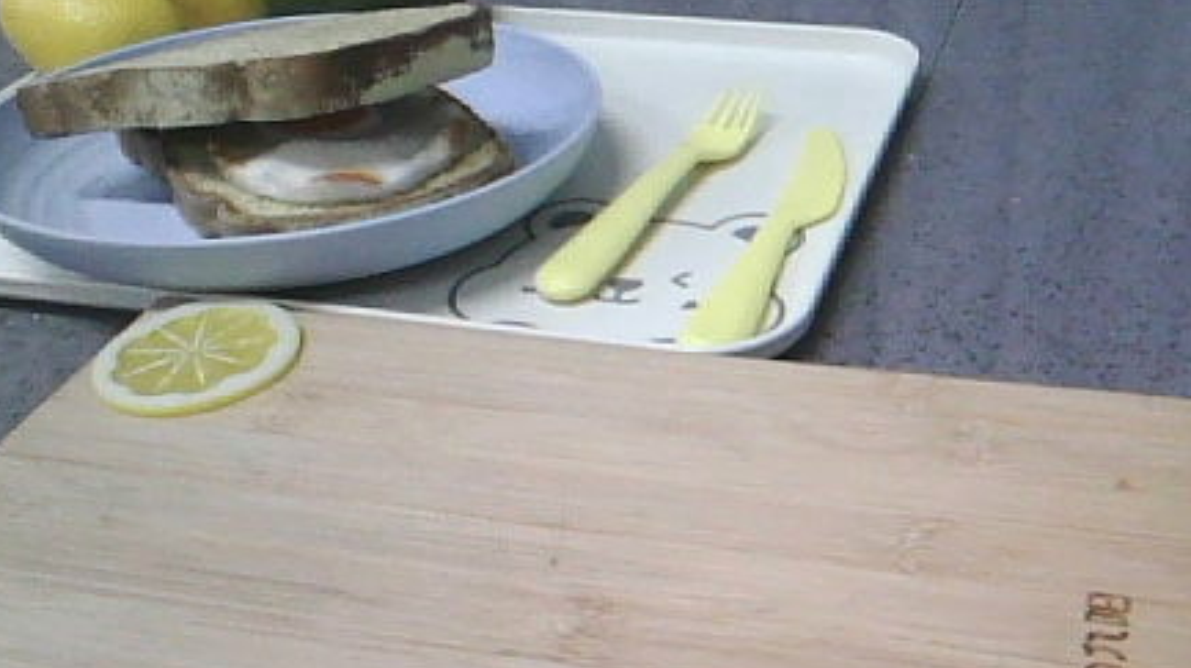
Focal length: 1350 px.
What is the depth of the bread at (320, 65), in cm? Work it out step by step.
Actual size: about 16.3 cm
Opposite edges: (17, 103), (492, 44)
Size in the image = sqrt((492 - 17)^2 + (103 - 44)^2) = 479 px
Depth = focal length * actual size / size in the image = 1350 * 16.3 / 479 = 45.9 cm
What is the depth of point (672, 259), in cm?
47.2
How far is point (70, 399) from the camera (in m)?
0.393
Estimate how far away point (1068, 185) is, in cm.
51.3
